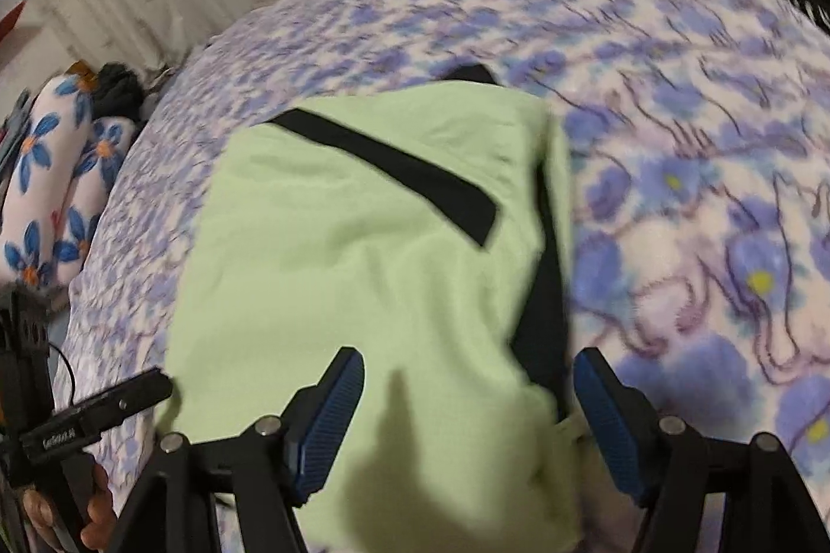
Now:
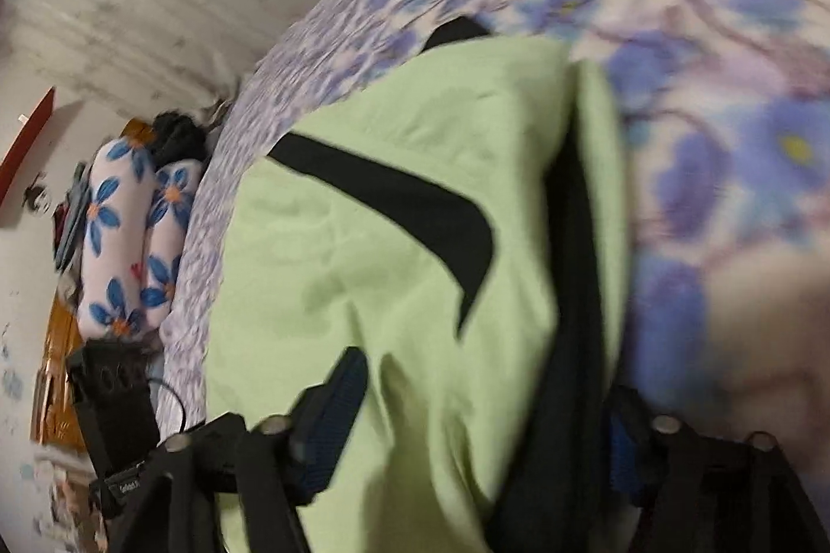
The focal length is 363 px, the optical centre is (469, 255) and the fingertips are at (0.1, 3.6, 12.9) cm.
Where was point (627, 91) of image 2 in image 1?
[574, 137]
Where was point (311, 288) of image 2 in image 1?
[334, 230]
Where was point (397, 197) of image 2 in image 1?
[415, 175]
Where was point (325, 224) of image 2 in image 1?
[346, 185]
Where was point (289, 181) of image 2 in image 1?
[307, 147]
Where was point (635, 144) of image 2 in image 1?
[575, 169]
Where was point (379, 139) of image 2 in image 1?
[403, 133]
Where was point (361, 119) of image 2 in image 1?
[386, 116]
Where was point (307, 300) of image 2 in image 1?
[330, 238]
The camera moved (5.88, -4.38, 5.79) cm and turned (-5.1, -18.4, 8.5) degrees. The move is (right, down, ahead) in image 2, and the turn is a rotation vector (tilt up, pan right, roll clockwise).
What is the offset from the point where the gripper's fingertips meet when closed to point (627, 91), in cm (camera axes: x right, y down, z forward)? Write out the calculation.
In image 1: (574, 137)
Lens distortion: too large to triangulate
Depth ≈ 12.5 cm
Right of the camera ≈ 6.4 cm
Down from the camera ≈ -6.6 cm
Offset = (right, down, depth) − fingertips = (6.4, -6.6, 12.5) − (0.1, 3.6, 12.9) = (6.3, -10.2, -0.4) cm
Between the fingers? no
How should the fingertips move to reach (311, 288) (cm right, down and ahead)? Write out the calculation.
In image 1: (334, 230)
Lens distortion: small
Corrected for the turn = (334, 230) rotated by (5.1, 18.4, -8.5) degrees = (451, 211)
Shift in x = 451 − 311 = 140 px
Pixels from centre = 451 − 469 = -18 px
Depth = (focal length × move right − pixels from centre × move ahead) / shift = (363 × 5.88 − (-18) × 5.79) / 140 = (2134.44 − (-104.22)) / 140 = 2238.66 / 140 = 16.0 cm
Right of the camera ≈ -7.4 cm
Down from the camera ≈ 1.5 cm
Offset = (right, down, depth) − fingertips = (-7.4, 1.5, 16.0) − (0.1, 3.6, 12.9) = (-7.5, -2.1, 3.1) cm
Between the fingers? no
